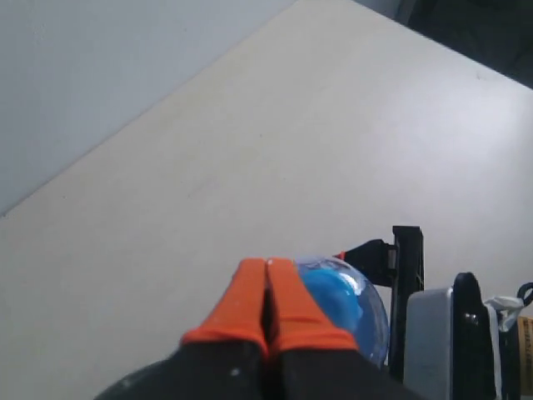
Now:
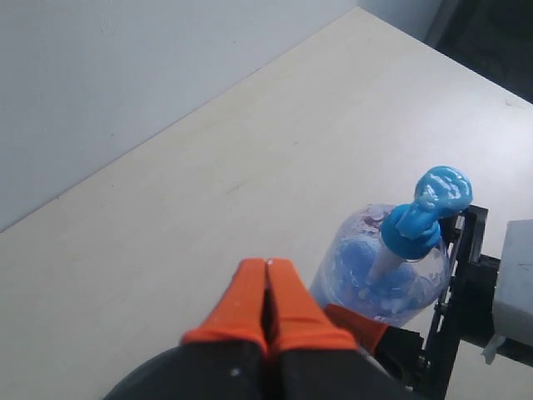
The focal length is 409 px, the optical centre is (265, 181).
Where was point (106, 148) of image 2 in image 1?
[53, 156]
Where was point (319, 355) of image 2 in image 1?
on the gripper
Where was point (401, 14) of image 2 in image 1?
out of view
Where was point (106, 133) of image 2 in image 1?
[51, 140]
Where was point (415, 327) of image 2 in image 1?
hidden
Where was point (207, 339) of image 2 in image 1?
on the gripper
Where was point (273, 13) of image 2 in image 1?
out of view
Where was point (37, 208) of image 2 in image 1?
out of view
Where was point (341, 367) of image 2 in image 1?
on the gripper
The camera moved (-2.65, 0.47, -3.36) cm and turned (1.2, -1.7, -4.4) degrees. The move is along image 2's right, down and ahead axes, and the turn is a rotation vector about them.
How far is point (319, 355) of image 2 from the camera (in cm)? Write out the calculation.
In image 1: it moves with the camera, so can't triangulate
Depth by eye ≈ 7.2 cm
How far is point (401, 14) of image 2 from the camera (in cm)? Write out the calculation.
In image 1: out of view, so can't triangulate
Depth by eye ≈ 102.2 cm
